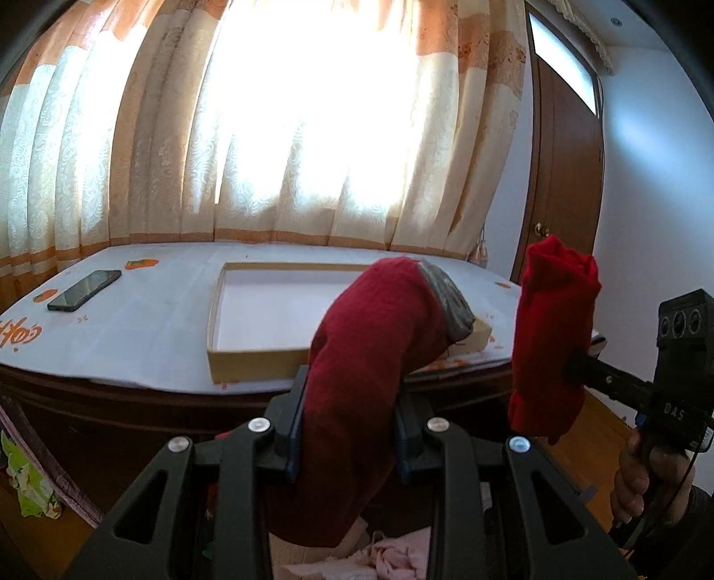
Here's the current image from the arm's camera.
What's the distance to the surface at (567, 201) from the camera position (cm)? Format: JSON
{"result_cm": 100.9}
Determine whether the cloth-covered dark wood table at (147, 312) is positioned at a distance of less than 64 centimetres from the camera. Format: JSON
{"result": true}
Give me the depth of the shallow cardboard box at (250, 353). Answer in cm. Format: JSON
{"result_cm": 19.1}
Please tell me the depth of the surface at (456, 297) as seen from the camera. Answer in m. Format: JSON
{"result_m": 0.116}
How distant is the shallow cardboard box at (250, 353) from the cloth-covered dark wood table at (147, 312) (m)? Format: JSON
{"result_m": 0.188}
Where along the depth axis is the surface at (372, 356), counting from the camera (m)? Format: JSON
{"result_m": 0.090}
